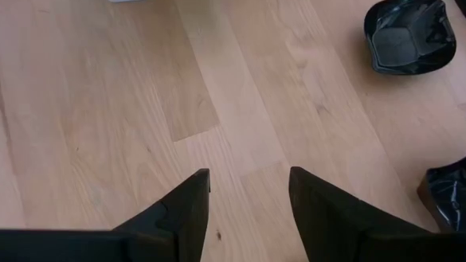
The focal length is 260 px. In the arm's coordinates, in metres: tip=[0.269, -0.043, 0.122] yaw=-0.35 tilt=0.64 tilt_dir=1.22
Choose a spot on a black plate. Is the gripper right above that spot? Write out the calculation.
Black plate: at (409, 35)
Going straight down, the gripper lands at: (234, 193)
Gap right in the picture ≈ 0.174 m
Gap up in the picture ≈ 0.150 m
Picture right, in the arm's axes = (cos(yaw), sin(yaw)) = (cos(-0.35), sin(-0.35)) = (0.939, -0.343)
Picture up, in the arm's axes = (-sin(yaw), cos(yaw)) = (0.343, 0.939)
Move = gap right × picture right + gap up × picture up = 0.174 × (0.939, -0.343) + 0.150 × (0.343, 0.939) = (0.215, 0.081) m
Target = tip + move = (0.269, -0.043) + (0.215, 0.081) = (0.484, 0.038) m
Distance to move = √(0.215² + 0.081²) = 0.230 m
Lined up (within 0.02 m)? 0.230 ≥ 0.02, so no
